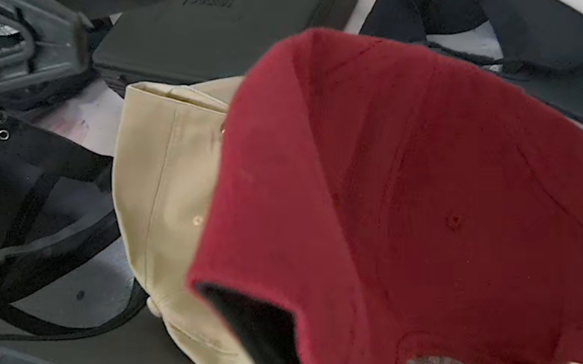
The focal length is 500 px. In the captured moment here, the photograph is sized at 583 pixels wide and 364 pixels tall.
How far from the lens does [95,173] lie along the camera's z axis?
46.8 centimetres

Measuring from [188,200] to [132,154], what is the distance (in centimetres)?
5.4

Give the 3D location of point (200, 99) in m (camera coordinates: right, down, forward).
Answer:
(-0.065, -0.058, 0.377)

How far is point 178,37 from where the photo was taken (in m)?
0.496

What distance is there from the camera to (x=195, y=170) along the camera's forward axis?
39.3 cm

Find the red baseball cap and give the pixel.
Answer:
(472, 217)

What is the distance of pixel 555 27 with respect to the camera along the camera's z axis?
392mm

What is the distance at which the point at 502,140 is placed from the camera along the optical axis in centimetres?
17.4

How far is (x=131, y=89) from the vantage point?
35.9cm

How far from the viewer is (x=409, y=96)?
170 mm

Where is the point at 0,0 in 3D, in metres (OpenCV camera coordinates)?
(-0.077, -0.045, 0.139)

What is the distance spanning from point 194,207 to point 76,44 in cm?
26.8

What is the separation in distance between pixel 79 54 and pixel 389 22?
31.4cm

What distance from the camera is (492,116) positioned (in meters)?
0.173

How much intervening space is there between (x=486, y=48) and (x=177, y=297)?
0.323m
